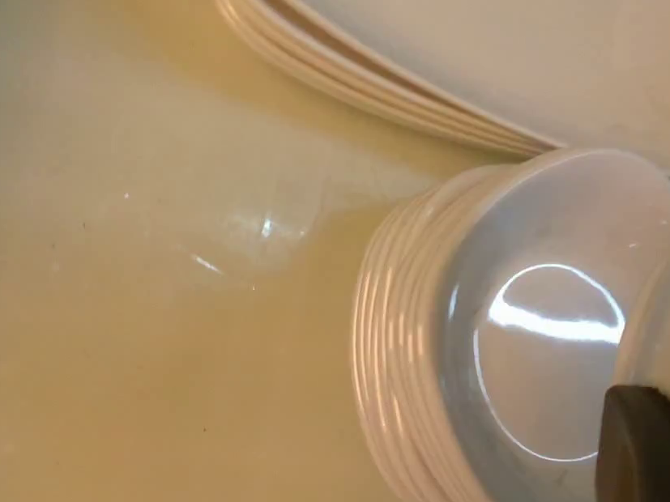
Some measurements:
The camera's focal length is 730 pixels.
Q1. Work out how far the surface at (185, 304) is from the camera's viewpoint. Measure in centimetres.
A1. 25.6 centimetres.

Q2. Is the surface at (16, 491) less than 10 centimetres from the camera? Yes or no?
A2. No.

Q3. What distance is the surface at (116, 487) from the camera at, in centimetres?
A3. 24.0 centimetres.

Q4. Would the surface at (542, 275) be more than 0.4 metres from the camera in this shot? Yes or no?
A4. No.

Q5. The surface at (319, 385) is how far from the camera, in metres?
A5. 0.269 metres.

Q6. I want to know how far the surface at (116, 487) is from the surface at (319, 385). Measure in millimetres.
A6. 74 millimetres.

